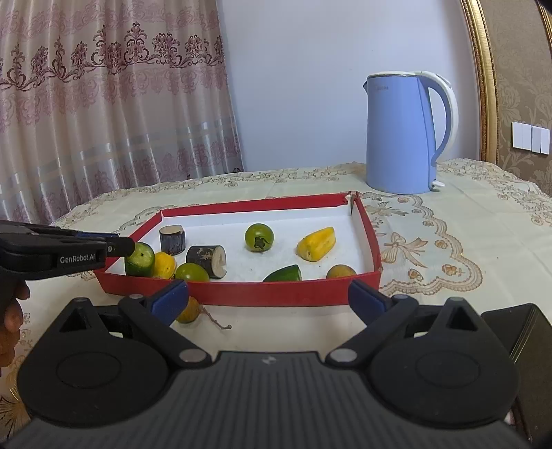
From the viewpoint of this shot, is the blue kettle located at <402, 135> under 70 cm away?
yes
How far is the yellow fruit located at <164, 264> from me, looking through this camera?
roughly 27.5 cm
How much distance lies between the stem located at <213, 319> and the green tomato located at <191, 271>, point to point?
roughly 5.4 cm
Is the separation between the green tomato located at <191, 271> and the camera under 10 cm?
no
